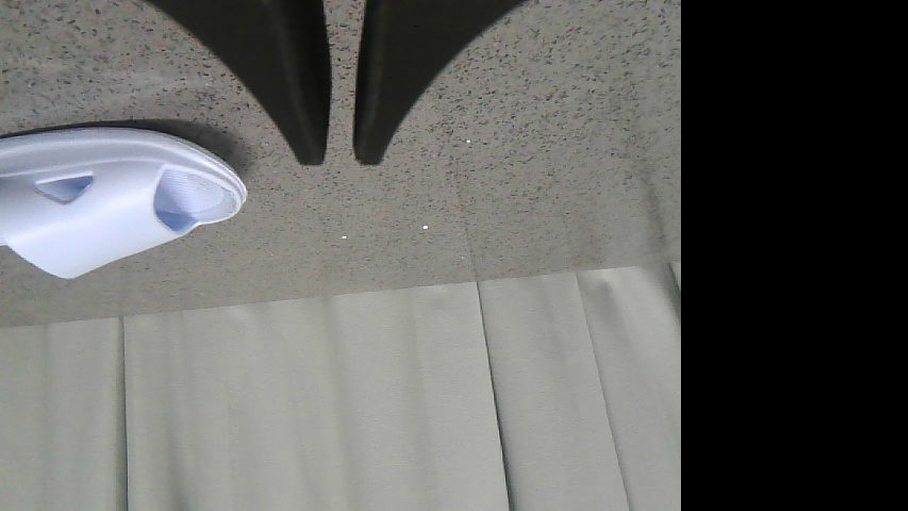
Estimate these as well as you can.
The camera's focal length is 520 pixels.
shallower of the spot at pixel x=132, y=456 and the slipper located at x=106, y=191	The slipper located at x=106, y=191
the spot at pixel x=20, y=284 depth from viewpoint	50.1 cm
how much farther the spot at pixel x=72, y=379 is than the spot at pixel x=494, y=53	36.7 cm
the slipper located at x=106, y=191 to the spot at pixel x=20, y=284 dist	29.3 cm
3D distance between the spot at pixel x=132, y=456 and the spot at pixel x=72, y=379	11.9 cm
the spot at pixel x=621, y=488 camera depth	55.5 cm
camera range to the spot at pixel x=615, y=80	29.0 cm
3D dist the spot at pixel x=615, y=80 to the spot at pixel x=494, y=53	8.1 cm
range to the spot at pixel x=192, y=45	23.5 cm
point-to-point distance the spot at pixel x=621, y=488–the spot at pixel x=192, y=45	58.2 cm
